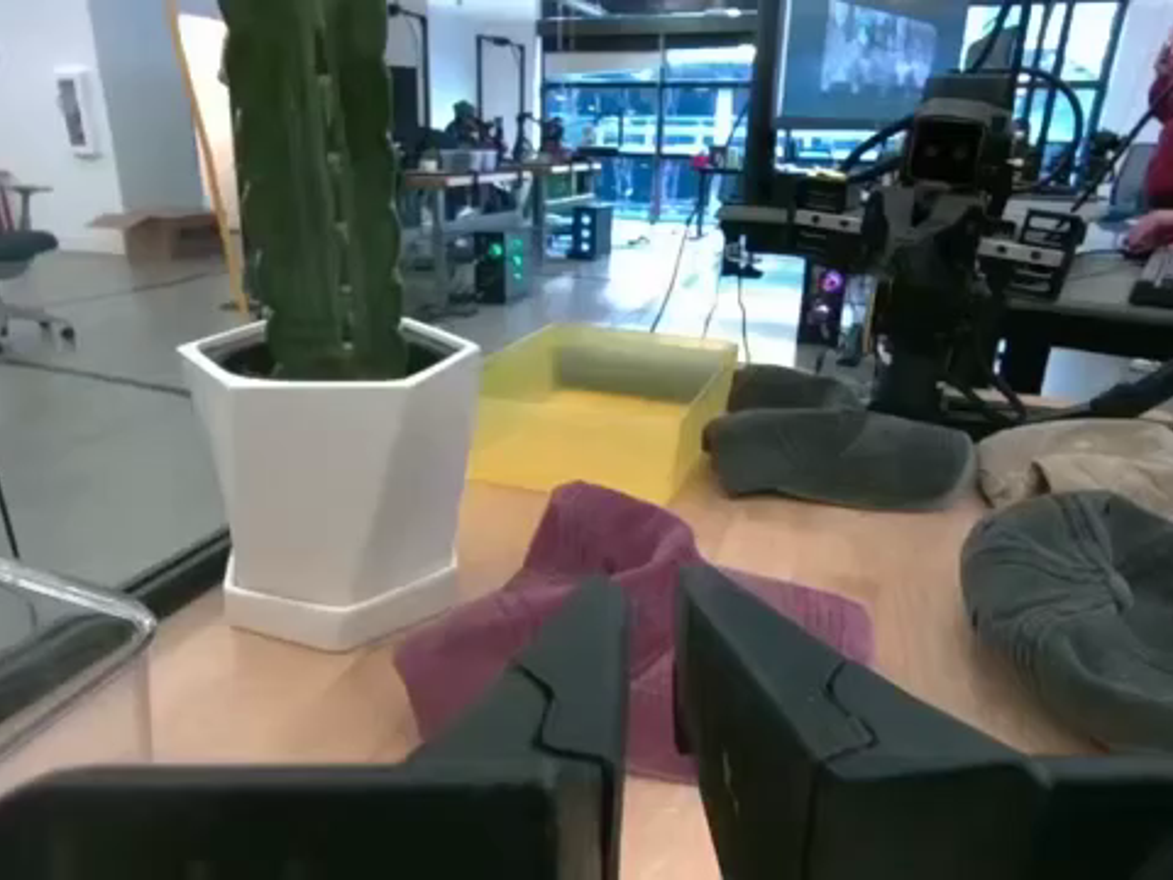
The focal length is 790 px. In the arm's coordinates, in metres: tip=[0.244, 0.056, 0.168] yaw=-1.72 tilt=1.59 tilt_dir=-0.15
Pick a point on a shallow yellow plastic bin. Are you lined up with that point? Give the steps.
Shallow yellow plastic bin: pixel (558, 431)
Spot straight below the gripper: below the image
Gap right in the image ≈ -0.013 m
Gap up in the image ≈ 0.425 m
Image right, in the arm's axes = (cos(yaw), sin(yaw)) = (cos(-1.72), sin(-1.72)) = (-0.149, -0.989)
Image up, in the arm's axes = (-sin(yaw), cos(yaw)) = (0.989, -0.149)
Move = gap right · image right + gap up · image up = -0.013 · (-0.149, -0.989) + 0.425 · (0.989, -0.149) = (0.422, -0.050) m
New position = tip + move = (0.244, 0.056) + (0.422, -0.050) = (0.666, 0.006) m
Distance to move = √(0.422² + (-0.050)²) = 0.425 m
Lined up (within 0.02 m)? 0.425 ≥ 0.02, so no
